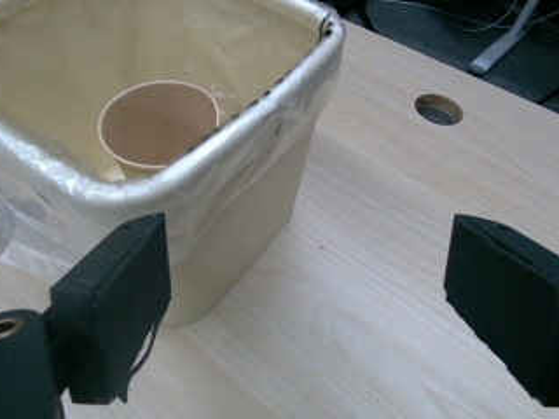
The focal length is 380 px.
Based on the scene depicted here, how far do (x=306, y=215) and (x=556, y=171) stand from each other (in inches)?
9.55

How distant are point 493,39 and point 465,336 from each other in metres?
1.815

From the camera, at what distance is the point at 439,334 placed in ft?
0.830

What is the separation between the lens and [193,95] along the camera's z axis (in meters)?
0.247

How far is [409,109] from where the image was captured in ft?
1.275

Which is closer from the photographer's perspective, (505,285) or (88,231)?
(505,285)

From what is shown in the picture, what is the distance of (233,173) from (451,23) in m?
1.937

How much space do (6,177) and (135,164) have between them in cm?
6.3

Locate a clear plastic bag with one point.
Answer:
(9, 198)

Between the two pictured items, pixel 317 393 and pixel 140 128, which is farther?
pixel 140 128

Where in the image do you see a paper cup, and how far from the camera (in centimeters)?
[158, 123], 26.5 centimeters

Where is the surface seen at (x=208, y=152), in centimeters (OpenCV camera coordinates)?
(-2.5, -2.0, 13.4)

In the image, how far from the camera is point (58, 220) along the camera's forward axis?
151 mm

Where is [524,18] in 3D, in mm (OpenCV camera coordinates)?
(988, -771, 1531)

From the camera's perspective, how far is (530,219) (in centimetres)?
31.6

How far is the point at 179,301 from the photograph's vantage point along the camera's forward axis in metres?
0.211

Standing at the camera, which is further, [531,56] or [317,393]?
[531,56]

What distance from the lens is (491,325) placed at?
0.079m

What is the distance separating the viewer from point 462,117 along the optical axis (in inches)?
15.32
